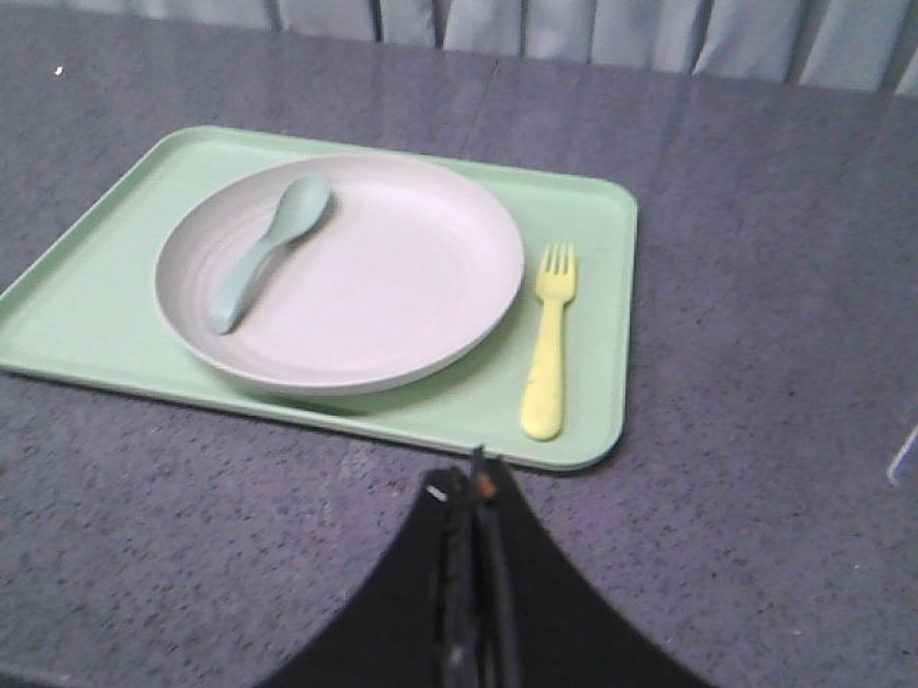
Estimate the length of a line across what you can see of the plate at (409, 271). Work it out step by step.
True size ≈ 22.0 cm
Opposite edges: (155, 286), (523, 263)
Size in pixels = sqrt((523 - 155)^2 + (286 - 263)^2) = 369 px
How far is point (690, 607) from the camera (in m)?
0.311
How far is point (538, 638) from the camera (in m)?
0.068
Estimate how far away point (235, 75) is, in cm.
68.7
